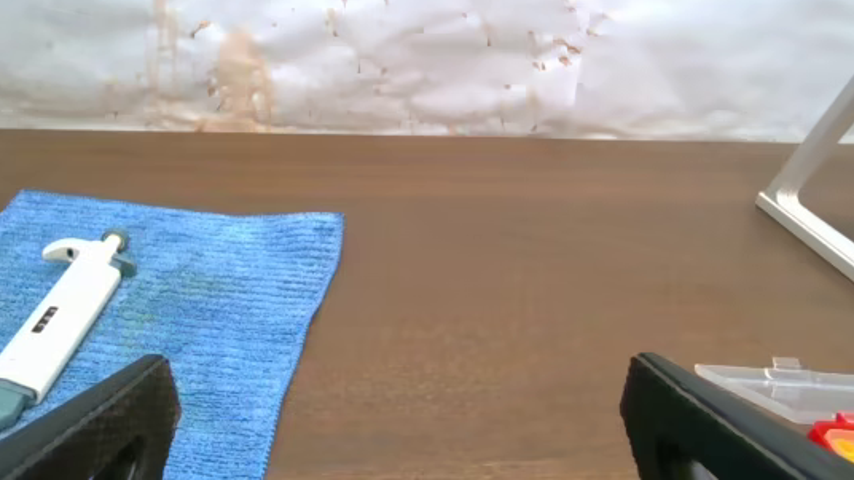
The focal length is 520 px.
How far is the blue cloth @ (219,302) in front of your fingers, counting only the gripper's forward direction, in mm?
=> 198
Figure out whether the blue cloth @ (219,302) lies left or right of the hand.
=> left
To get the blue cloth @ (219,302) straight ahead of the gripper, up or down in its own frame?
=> down
